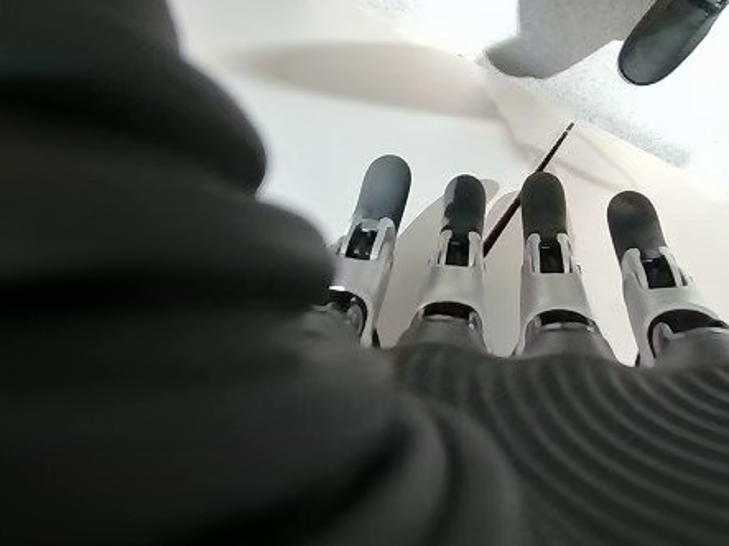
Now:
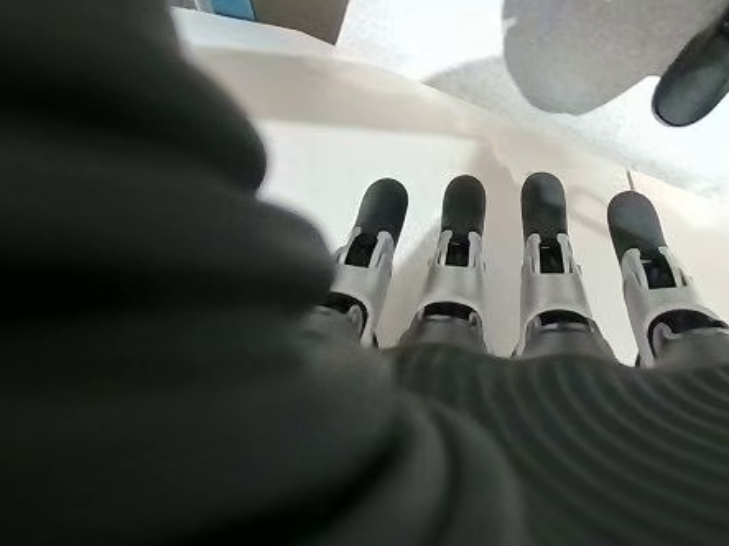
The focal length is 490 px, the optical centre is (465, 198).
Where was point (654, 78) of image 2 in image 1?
[620, 36]
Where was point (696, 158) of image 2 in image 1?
[652, 117]
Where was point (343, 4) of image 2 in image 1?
out of view
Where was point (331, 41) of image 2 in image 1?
out of view
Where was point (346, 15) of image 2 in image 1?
out of view
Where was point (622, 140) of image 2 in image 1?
[585, 94]
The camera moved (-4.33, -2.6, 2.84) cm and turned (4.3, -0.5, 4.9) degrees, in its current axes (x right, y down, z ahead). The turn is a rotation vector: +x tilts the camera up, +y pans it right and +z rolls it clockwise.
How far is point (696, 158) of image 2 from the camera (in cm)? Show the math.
In image 1: (652, 117)
Lens distortion: small
Without the rotation = (652, 117) rotated by (-4.3, 0.5, -4.9) degrees = (649, 138)
Shift in x = 649 - 696 = -47 px
Pixels from centre = 649 - 465 = 184 px
Depth = (focal length * move right - pixels from centre * move ahead) / shift = (490 * (-4.33) - 184 * 2.84) / (-47) = (-2121.7 - 522.56) / (-47) = -2644.26 / (-47) = 56.3 cm
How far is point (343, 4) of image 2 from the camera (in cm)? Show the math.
In image 1: out of view, so can't triangulate
Depth ≈ 60.1 cm
